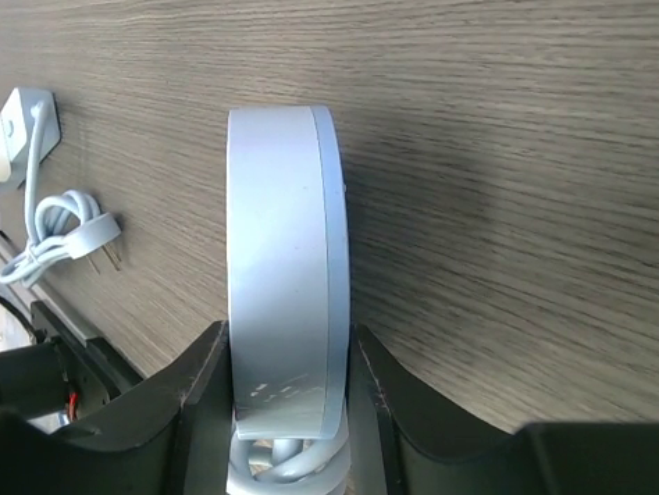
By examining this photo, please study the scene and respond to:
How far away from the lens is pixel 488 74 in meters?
0.157

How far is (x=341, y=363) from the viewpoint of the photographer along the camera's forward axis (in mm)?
127

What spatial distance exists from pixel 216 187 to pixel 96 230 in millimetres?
122

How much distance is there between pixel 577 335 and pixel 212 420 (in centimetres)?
10.0

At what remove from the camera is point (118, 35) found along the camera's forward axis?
0.326 m

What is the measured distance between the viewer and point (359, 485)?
4.63 inches

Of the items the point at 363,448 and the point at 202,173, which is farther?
the point at 202,173

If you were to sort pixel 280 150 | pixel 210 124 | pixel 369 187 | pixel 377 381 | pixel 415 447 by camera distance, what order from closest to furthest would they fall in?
pixel 415 447
pixel 377 381
pixel 280 150
pixel 369 187
pixel 210 124

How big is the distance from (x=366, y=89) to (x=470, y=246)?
0.216ft

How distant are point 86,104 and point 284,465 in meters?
0.313

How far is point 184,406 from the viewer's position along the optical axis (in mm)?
86

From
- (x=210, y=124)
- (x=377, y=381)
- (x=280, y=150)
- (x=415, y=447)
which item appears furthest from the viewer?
(x=210, y=124)

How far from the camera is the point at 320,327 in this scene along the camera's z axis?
122 mm

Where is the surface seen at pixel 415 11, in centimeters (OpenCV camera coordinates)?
(2.6, -7.2, 17.2)

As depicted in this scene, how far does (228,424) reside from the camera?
0.123 metres

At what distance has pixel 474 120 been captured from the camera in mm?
161

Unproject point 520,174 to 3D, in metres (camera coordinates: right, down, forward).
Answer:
(0.052, -0.020, 0.153)

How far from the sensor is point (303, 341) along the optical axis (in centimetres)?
12.3

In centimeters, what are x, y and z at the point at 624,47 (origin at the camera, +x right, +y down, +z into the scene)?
(6.9, -4.6, 13.1)

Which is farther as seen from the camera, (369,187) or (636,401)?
(369,187)

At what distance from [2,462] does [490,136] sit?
148mm

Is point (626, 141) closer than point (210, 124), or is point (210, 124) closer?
point (626, 141)

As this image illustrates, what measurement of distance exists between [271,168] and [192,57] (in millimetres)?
169
